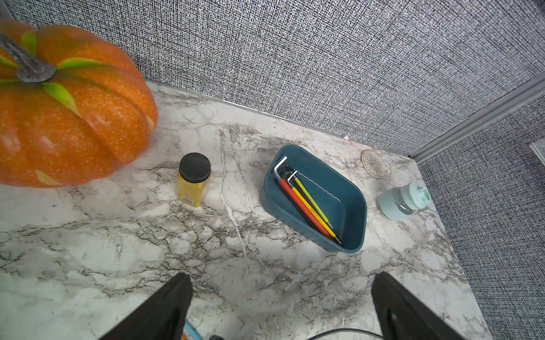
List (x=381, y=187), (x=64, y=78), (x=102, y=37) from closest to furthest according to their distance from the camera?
(x=64, y=78) → (x=102, y=37) → (x=381, y=187)

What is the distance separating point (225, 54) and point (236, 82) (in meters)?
0.07

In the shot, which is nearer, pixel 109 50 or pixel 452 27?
pixel 109 50

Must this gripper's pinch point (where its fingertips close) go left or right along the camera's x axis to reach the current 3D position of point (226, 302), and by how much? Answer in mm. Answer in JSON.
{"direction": "left", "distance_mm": 83}

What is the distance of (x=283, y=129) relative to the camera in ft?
1.75

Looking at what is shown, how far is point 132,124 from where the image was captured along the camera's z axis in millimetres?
263

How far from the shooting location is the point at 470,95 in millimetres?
575

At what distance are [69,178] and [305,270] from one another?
15.34 inches

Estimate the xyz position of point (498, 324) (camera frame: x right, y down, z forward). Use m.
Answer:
(0.623, 0.401, 0.535)

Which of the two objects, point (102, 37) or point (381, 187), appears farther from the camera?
point (381, 187)

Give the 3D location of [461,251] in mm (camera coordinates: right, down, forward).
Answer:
(610, 243, 633)

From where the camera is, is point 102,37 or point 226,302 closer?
point 226,302

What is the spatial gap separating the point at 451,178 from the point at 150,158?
934mm

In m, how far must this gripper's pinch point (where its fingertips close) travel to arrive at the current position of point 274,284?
0.29

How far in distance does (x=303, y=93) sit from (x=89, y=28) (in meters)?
0.47

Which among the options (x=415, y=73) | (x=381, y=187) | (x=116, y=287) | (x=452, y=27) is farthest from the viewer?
(x=381, y=187)

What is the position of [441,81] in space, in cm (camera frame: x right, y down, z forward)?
(45.5, -24.1, 53.0)

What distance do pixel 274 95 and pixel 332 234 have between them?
36.6cm

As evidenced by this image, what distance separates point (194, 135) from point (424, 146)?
84.4cm

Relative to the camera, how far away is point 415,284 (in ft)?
1.59

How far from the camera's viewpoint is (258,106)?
1.776ft

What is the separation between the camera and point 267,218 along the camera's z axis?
398 millimetres

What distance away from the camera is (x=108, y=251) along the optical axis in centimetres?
27.6

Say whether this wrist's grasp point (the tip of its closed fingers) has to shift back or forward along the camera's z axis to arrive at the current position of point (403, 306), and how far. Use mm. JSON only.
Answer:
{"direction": "back", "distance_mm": 22}

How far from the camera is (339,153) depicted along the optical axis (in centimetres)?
59.0

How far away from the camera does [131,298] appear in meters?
0.27

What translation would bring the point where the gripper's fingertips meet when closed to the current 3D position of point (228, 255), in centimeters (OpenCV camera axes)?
(-8.9, 8.6, 24.3)
